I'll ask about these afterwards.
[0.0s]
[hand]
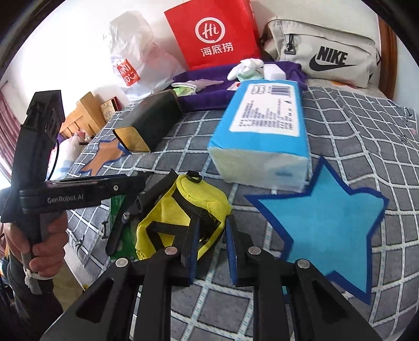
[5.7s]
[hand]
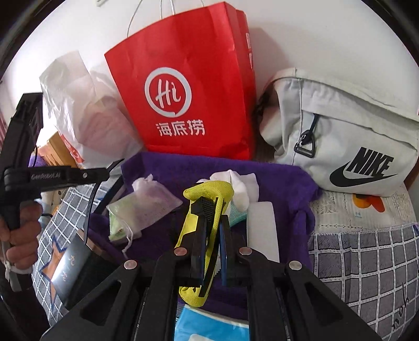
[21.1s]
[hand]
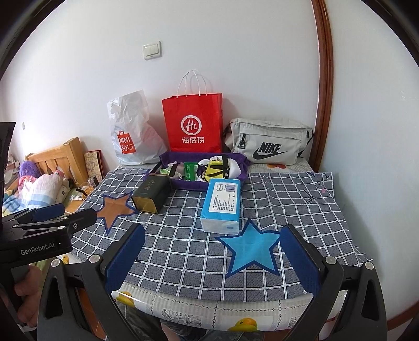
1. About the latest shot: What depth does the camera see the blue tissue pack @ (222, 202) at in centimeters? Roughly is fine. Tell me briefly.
39 centimetres.
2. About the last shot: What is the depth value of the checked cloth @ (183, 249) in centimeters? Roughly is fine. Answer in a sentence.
I'd say 34 centimetres.
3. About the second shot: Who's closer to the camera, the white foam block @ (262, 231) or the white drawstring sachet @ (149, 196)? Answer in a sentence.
Pretty sure it's the white foam block.
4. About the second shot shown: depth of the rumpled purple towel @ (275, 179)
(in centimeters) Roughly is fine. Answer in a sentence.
I'd estimate 23 centimetres.
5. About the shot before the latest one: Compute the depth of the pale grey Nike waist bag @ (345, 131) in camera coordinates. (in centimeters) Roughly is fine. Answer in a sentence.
That's 15 centimetres.
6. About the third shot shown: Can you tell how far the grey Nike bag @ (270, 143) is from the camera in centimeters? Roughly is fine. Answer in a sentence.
The grey Nike bag @ (270, 143) sits about 60 centimetres away.
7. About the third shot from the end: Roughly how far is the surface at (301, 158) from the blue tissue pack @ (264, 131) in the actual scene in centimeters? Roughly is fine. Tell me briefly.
4 centimetres
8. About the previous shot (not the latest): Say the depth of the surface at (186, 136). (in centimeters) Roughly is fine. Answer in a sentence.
It's about 27 centimetres away.
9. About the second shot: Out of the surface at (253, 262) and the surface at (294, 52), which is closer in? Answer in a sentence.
The surface at (253, 262) is in front.
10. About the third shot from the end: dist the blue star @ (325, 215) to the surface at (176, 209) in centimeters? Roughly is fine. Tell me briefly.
14 centimetres or so.
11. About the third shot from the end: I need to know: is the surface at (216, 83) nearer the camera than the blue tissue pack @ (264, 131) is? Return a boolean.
False
